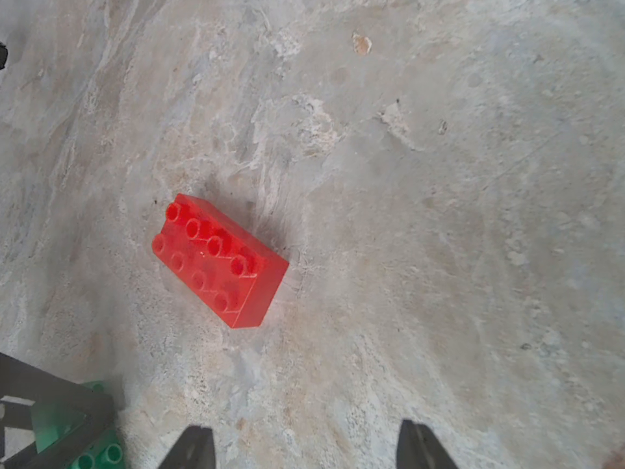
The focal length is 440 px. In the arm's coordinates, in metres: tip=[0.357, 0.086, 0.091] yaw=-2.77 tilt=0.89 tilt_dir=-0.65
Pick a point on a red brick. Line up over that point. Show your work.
Red brick: at (217, 260)
Where the gripper would land: (422, 393)
Gap right in the image ~ -0.082 m
Gap up in the image ~ 0.047 m
Image right, in the arm's axes = (cos(yaw), sin(yaw)) = (cos(-2.77), sin(-2.77)) = (-0.932, -0.363)
Image up, in the arm's axes = (-sin(yaw), cos(yaw)) = (0.363, -0.932)
Move = gap right * image right + gap up * image up = -0.082 * (-0.932, -0.363) + 0.047 * (0.363, -0.932) = (0.093, -0.014) m
Target = tip + move = (0.357, 0.086) + (0.093, -0.014) = (0.450, 0.072) m
Length of the move = sqrt(0.093**2 + (-0.014)**2) = 0.094 m
Lined up before the move (within 0.02 m)? 0.094 >= 0.02, so no
